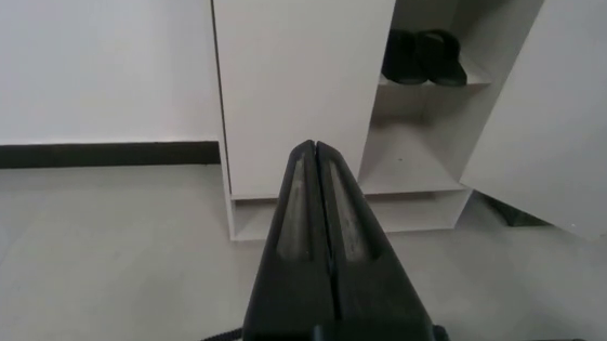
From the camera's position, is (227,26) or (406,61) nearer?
(227,26)

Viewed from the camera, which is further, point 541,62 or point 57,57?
point 57,57

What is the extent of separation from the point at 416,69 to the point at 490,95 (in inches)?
5.77

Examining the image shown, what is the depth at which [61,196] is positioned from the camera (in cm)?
80.3

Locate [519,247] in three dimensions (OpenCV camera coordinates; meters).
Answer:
(0.488, 0.173, 0.811)

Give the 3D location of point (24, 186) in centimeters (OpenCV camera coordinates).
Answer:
(-67.8, 4.0, 81.2)

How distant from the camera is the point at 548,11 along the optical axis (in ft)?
1.75

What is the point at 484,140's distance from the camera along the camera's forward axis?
676 millimetres

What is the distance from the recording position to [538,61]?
1.880 feet

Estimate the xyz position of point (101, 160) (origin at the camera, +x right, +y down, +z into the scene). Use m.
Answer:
(-0.519, -0.025, 0.871)

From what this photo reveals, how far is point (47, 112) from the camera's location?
2.570 feet

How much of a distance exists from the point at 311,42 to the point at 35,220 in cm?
71.5

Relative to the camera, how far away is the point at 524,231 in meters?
0.85

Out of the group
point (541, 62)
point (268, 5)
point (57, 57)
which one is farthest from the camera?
point (57, 57)

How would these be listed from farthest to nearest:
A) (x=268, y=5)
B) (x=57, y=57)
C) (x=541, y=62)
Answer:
(x=57, y=57)
(x=541, y=62)
(x=268, y=5)

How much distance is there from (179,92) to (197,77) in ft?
0.19

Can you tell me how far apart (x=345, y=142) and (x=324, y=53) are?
0.17 m

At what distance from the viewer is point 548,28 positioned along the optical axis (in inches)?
21.48

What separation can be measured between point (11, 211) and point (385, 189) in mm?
829

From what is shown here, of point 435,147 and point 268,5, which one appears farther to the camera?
point 435,147

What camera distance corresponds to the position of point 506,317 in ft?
2.28

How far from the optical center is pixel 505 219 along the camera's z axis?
2.826 ft

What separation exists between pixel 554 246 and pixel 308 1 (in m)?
0.78
